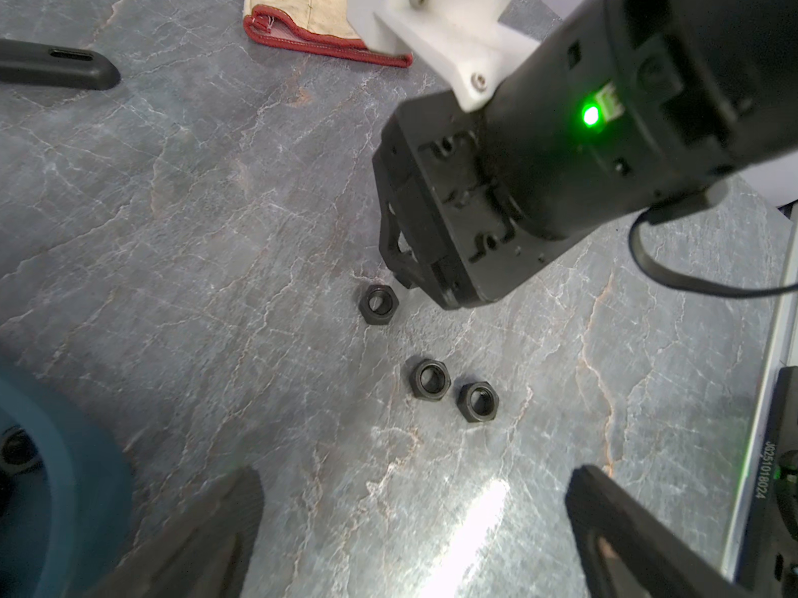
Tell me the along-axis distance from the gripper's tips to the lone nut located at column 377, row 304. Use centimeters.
The lone nut located at column 377, row 304: 12.1 cm.
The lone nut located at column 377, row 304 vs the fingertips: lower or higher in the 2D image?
In the 2D image, the lone nut located at column 377, row 304 appears higher than the fingertips.
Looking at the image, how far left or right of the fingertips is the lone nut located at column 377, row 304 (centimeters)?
About 1.9 cm to the left.
